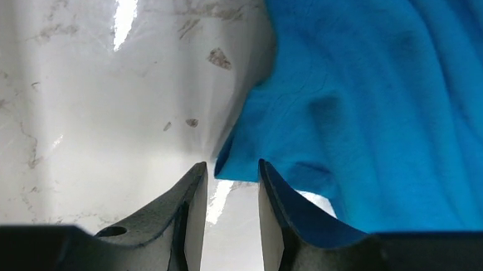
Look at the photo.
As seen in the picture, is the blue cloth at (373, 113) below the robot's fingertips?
No.
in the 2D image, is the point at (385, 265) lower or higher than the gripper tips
The point at (385, 265) is lower in the 2D image.
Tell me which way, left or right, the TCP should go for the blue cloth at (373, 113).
To grasp the blue cloth, the jaws have to slide right.
